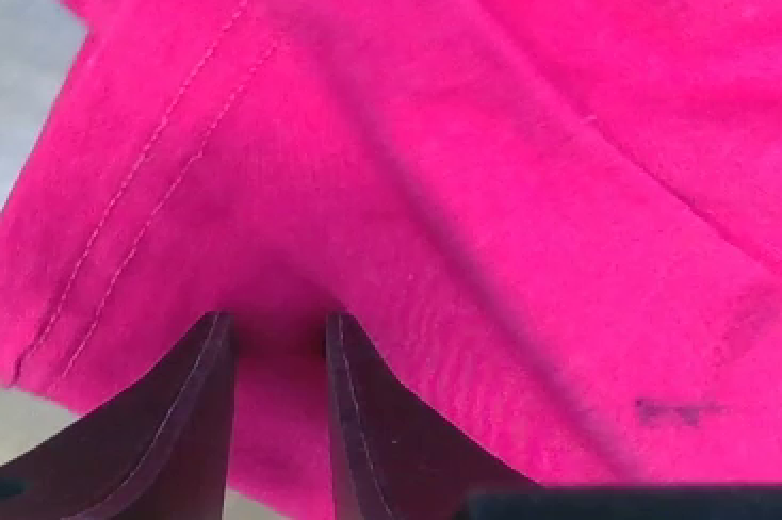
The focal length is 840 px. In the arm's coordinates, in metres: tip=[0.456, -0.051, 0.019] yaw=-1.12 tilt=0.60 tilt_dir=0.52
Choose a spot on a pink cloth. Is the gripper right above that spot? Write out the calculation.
Pink cloth: pixel (542, 41)
Spot straight below the gripper: (277, 331)
Error right in the image ≈ 0.044 m
Error up in the image ≈ 0.051 m
Image right, in the arm's axes = (cos(yaw), sin(yaw)) = (cos(-1.12), sin(-1.12)) = (0.436, -0.900)
Image up, in the arm's axes = (-sin(yaw), cos(yaw)) = (0.900, 0.436)
Move = error right × image right + error up × image up = 0.044 × (0.436, -0.900) + 0.051 × (0.900, 0.436) = (0.065, -0.017) m
New position = tip + move = (0.456, -0.051) + (0.065, -0.017) = (0.521, -0.068) m
Length of the move = √(0.065² + (-0.017)²) = 0.067 m
Lined up (within 0.02 m)? 0.067 ≥ 0.02, so no
